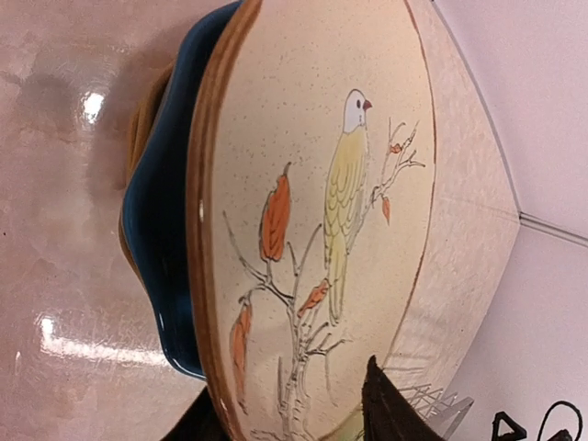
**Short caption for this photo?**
Bird-decorated plate near a gripper

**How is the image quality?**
The image is a little soft and grainy, with bright glare on the shiny surface at left.

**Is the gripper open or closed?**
Open

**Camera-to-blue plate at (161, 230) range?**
3.1 inches.

